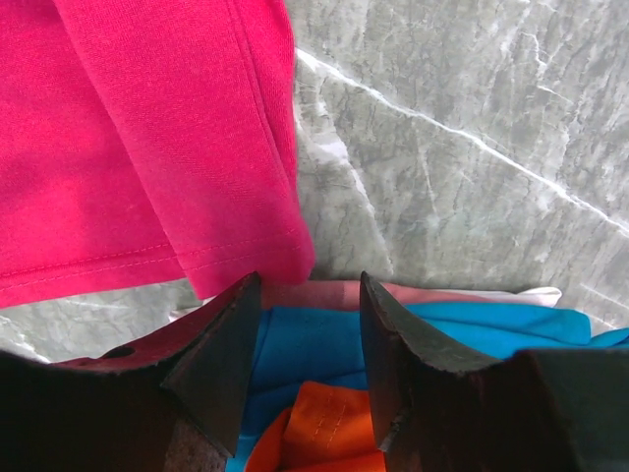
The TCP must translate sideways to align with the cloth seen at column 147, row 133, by 0.052 m to the left.
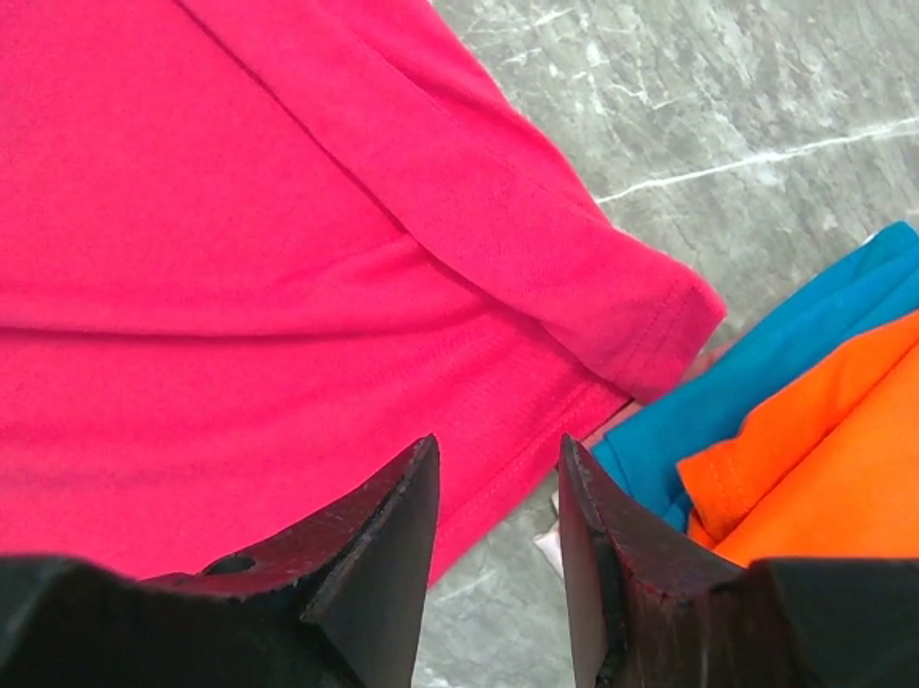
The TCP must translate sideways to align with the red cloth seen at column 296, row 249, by 0.077 m to the left.
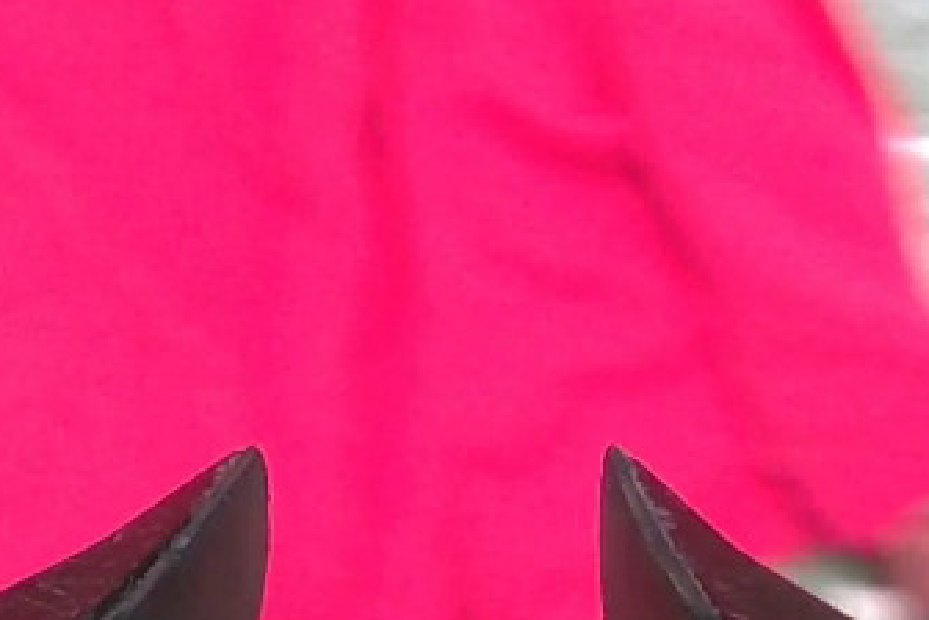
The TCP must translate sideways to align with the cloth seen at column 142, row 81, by 0.069 m to the left.
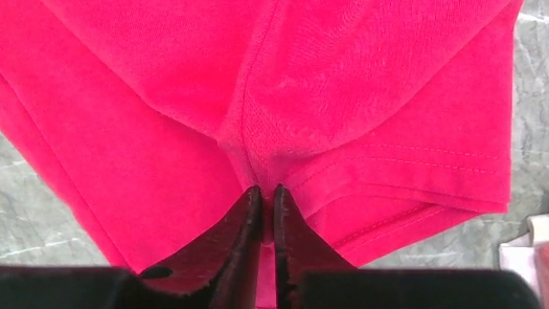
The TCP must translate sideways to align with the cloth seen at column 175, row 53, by 0.036 m to the left.
